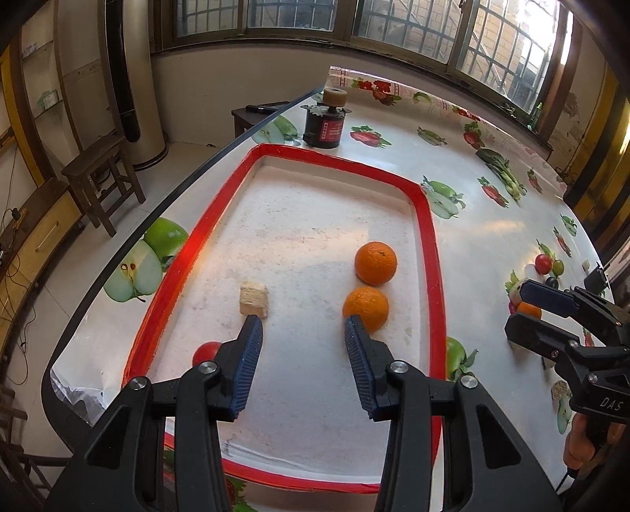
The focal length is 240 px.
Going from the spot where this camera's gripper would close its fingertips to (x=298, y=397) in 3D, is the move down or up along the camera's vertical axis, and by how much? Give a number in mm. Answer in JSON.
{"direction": "down", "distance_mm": 58}

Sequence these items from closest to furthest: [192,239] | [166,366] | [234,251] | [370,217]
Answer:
1. [166,366]
2. [192,239]
3. [234,251]
4. [370,217]

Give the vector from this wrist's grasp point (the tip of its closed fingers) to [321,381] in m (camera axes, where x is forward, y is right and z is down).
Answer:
(0.021, 0.013, 0.050)

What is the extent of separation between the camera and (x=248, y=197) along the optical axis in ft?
0.814

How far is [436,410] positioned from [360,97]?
624 millimetres

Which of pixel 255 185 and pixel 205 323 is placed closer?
pixel 205 323

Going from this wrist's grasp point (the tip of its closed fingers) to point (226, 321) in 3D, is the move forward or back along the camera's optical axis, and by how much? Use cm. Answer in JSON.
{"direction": "forward", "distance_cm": 3.9}

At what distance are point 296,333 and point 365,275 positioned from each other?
71mm

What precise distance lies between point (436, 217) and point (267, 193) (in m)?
0.211

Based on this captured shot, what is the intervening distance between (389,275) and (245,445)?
165mm

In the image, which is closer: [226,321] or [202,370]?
[202,370]

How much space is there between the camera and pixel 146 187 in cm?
137.1

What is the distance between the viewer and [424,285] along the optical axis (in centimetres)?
20.2

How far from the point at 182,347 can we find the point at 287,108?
1.357 feet

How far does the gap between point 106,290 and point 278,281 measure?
14.8cm

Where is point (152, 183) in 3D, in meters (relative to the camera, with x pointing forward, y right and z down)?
(1.397, -1.036, -0.517)

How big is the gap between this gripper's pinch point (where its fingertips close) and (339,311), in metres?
0.062

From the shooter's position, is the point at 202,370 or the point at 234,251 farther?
the point at 234,251

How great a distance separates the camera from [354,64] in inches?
38.15

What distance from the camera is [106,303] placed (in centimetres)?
14.7

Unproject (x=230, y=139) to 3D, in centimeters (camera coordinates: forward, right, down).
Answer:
(161.0, -53.9, -88.9)

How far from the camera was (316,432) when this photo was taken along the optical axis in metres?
0.130

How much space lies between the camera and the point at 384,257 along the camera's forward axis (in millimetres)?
183

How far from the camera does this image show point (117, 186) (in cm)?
128.6

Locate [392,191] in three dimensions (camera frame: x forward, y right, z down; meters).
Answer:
(0.273, 0.110, -0.081)

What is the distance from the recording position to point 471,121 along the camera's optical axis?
0.453 m

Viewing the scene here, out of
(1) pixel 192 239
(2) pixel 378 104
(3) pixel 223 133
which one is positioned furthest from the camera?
(3) pixel 223 133
